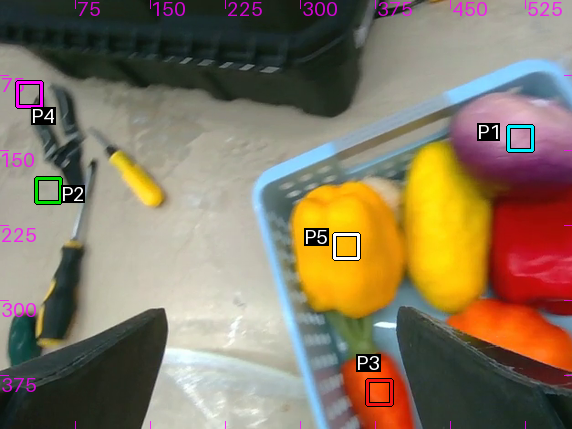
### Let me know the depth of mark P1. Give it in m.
0.208

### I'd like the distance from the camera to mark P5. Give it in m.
0.239

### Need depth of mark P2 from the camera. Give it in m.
0.461

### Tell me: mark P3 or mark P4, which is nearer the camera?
mark P3

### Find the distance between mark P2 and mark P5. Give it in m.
0.389

